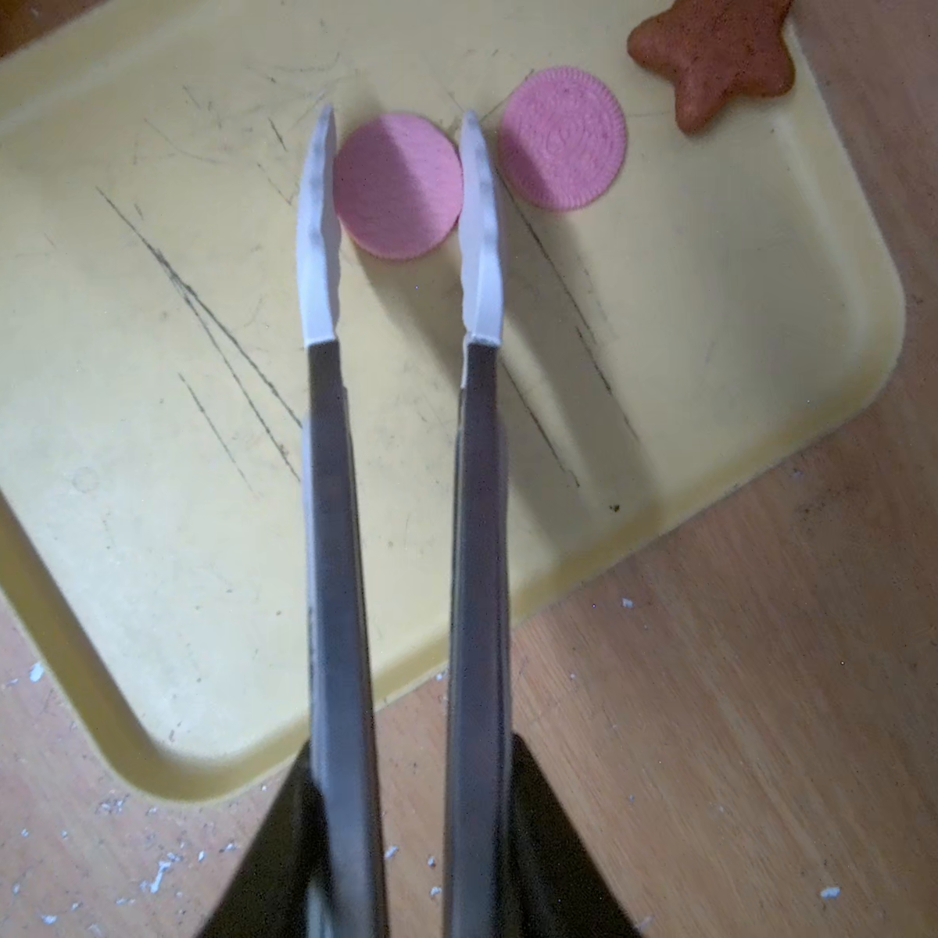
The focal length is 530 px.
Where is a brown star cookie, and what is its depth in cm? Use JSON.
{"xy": [713, 57], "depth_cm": 16.8}
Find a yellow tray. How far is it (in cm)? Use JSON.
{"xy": [128, 423], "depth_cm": 17.4}
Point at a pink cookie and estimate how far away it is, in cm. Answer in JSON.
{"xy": [398, 186], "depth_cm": 16.9}
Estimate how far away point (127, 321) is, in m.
0.17
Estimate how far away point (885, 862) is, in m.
0.20
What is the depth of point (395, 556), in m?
0.18
